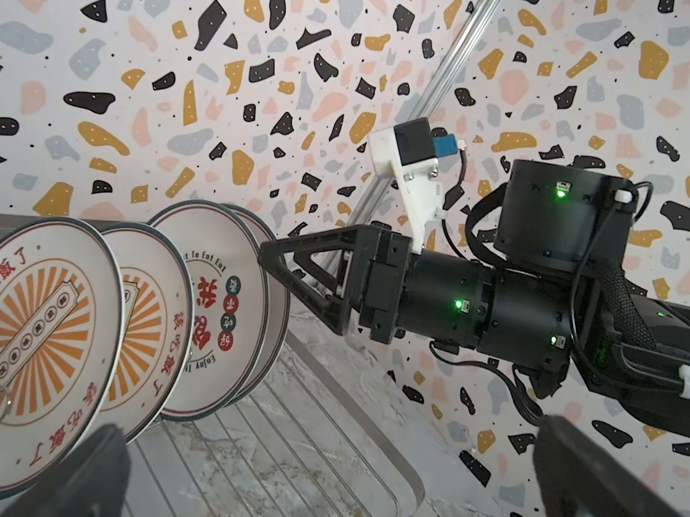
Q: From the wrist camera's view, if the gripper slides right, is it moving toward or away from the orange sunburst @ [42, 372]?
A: away from
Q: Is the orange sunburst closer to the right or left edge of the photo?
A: left
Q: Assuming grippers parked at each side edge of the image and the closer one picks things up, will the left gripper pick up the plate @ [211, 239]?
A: yes
